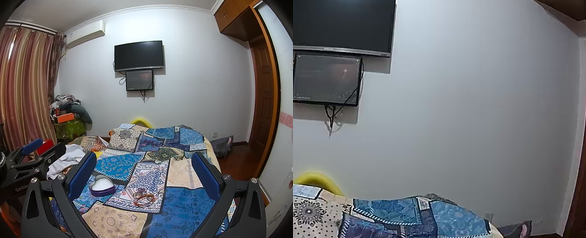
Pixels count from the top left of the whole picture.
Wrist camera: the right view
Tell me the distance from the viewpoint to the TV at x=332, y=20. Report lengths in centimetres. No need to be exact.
Approximately 146 cm.

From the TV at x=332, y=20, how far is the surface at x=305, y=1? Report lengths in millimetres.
Around 210 mm.

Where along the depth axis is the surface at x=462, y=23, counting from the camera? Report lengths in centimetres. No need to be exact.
Somewhere near 183 cm.

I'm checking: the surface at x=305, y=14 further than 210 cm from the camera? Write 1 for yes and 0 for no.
0

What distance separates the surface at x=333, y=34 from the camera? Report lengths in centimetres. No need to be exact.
It's 146 cm away.

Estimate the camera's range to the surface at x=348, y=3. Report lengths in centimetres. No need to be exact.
Roughly 149 cm from the viewpoint.

